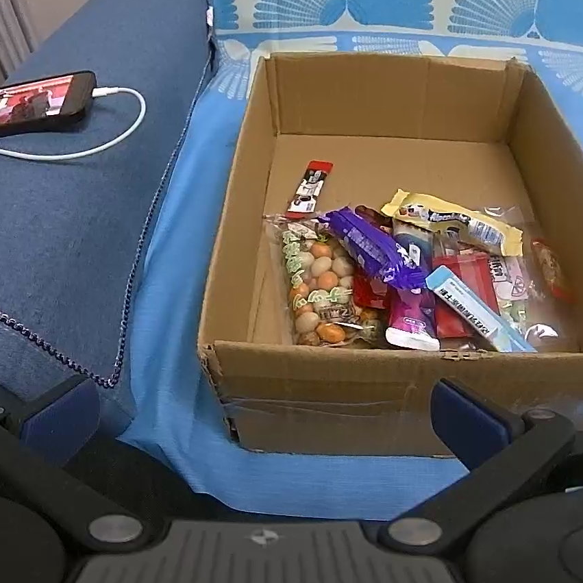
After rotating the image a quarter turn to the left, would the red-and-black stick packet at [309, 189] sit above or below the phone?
Above.
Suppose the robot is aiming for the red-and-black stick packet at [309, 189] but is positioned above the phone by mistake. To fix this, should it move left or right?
Right.
